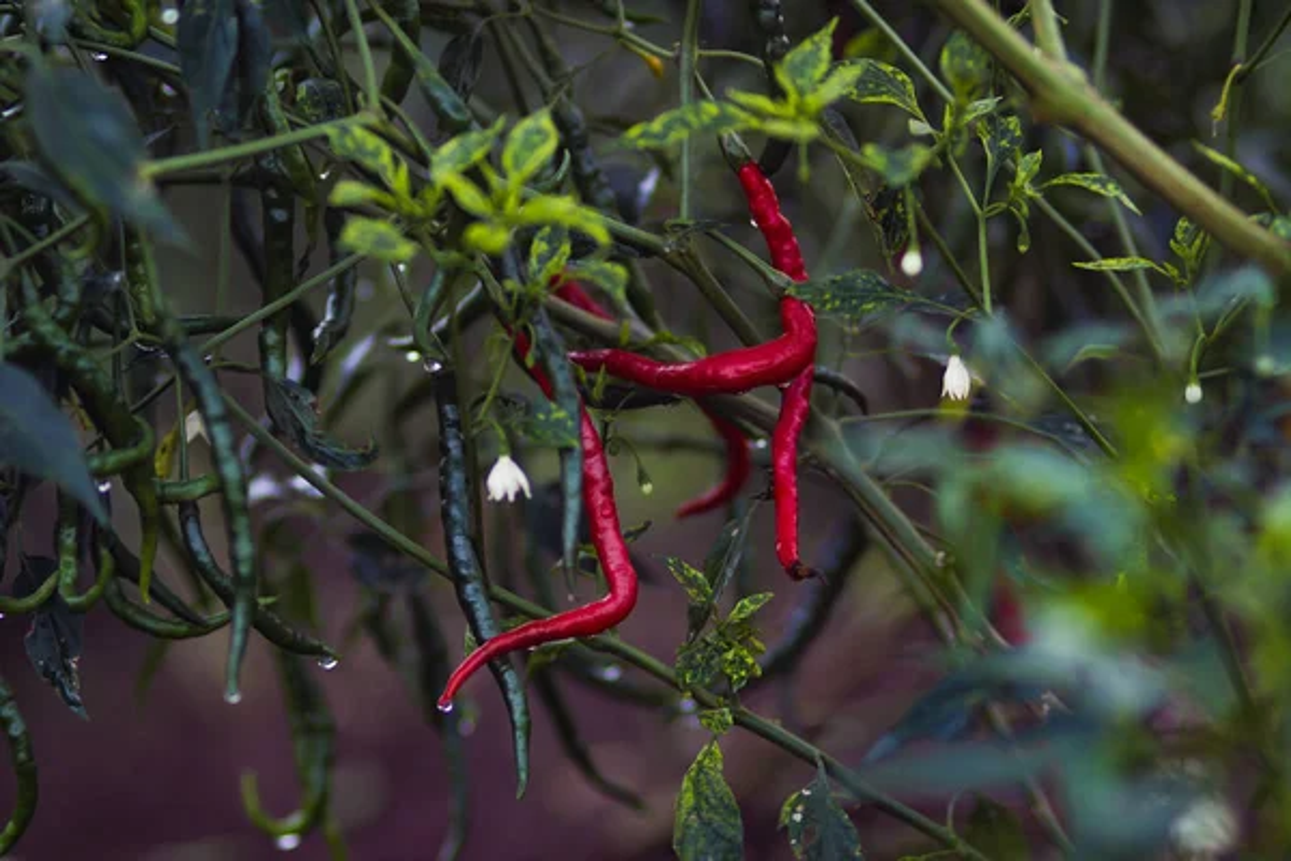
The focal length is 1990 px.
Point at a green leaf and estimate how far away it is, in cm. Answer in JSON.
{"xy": [95, 147], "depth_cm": 47.1}
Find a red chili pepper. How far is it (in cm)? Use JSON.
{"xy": [603, 547], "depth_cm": 66.4}
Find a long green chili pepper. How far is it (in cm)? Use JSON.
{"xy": [472, 562], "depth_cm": 66.0}
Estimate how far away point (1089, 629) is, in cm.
45.1
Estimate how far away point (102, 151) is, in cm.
47.1
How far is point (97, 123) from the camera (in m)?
0.473
